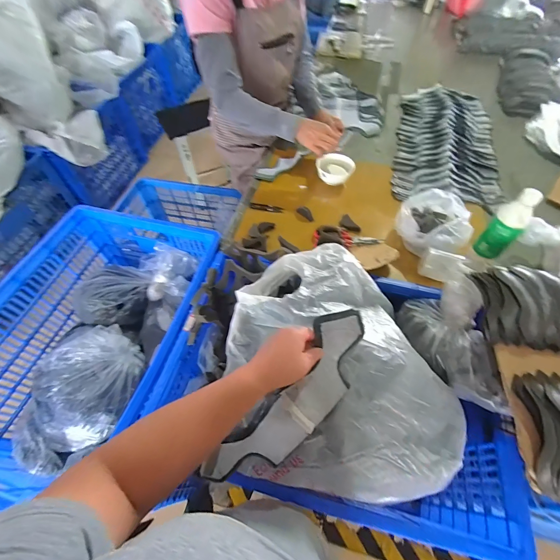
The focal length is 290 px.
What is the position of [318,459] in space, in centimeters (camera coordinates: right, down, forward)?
(5.7, 26.9, 43.7)

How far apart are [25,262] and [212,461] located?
734 millimetres

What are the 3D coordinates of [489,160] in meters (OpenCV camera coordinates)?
(0.735, -0.418, 1.021)

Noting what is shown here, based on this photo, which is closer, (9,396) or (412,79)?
(9,396)

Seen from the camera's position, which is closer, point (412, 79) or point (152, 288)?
point (152, 288)

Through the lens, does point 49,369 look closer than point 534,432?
No

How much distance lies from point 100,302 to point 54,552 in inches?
28.07

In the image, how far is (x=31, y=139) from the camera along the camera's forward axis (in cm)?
145.5

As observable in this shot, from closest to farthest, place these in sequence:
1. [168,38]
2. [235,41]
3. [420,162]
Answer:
[235,41] → [420,162] → [168,38]

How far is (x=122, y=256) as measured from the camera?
3.422ft

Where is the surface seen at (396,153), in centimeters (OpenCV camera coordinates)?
(42.0, -45.5, 105.1)

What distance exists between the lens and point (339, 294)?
0.542 m

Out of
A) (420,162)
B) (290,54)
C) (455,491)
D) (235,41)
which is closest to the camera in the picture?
(455,491)

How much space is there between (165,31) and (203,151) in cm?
108.2

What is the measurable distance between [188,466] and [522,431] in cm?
48.0

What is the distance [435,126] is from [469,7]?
136.1cm

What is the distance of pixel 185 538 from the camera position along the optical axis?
23.2cm

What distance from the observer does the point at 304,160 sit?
968 mm

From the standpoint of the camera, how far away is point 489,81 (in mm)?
1447

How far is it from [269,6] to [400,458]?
1.085 m

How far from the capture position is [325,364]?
1.522 feet

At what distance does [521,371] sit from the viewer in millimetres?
483

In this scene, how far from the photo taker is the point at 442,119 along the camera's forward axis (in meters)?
1.130
